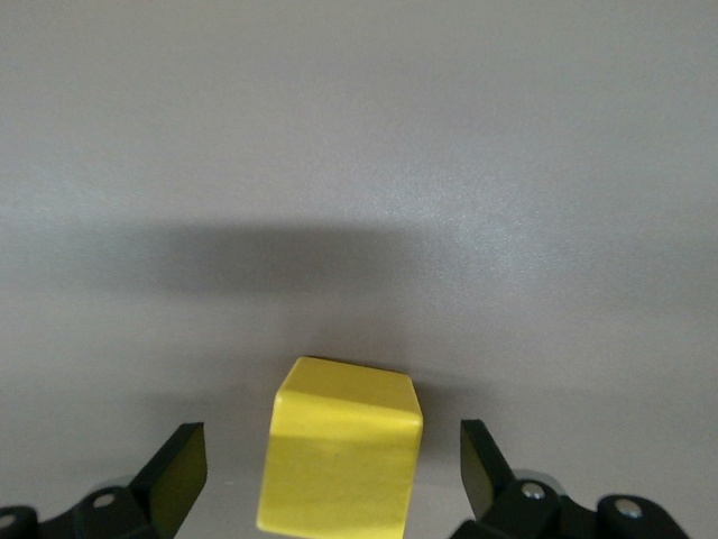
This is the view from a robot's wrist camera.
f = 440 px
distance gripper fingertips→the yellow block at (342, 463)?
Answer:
approx 0.018 meters
